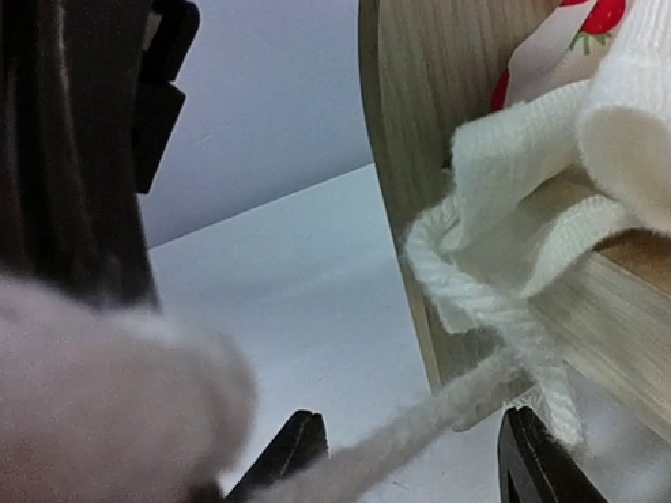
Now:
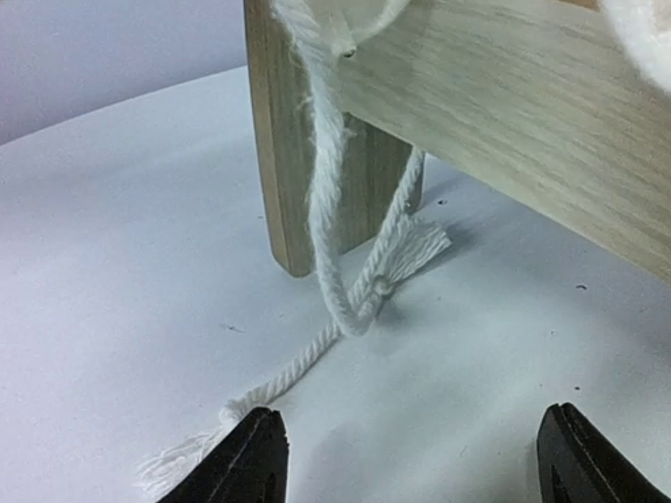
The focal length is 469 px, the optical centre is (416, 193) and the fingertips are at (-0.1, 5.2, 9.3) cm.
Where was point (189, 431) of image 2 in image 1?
out of view
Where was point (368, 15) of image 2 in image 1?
[513, 284]
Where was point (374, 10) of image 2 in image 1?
[520, 278]
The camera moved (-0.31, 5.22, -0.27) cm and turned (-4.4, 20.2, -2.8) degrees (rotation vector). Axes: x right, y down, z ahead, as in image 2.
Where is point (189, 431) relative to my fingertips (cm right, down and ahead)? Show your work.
In image 1: out of view, so can't triangulate
Depth by eye ≈ 11.8 cm
Right of the camera ≈ -6.9 cm
Down from the camera ≈ 7.2 cm
From the fingertips = (right, down, depth) - fingertips = (-6.9, 7.2, 11.8) - (-0.1, 5.2, 9.3) = (-6.8, 2.0, 2.5) cm
Would closing now pinch that exact spot? no
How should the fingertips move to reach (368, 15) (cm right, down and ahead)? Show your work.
In image 1: (513, 284)
Lens distortion: small
Without the rotation = (513, 284) rotated by (4.4, -20.2, 2.8) degrees = (342, 247)
Disparity in y = 247 - 15 = 232 px
Pixels from centre = 247 - 193 = 54 px
Depth = (focal length * move down - pixels from centre * move ahead) / disparity = (469 * 5.22 - 54 * (-0.27)) / 232 = (2448.18 - (-14.58)) / 232 = 2462.76 / 232 = 10.6 cm
Right of the camera ≈ -1.1 cm
Down from the camera ≈ -4.3 cm
From the fingertips = (right, down, depth) - fingertips = (-1.1, -4.3, 10.6) - (-0.1, 5.2, 9.3) = (-1.0, -9.5, 1.3) cm
Would closing now pinch that exact spot? no
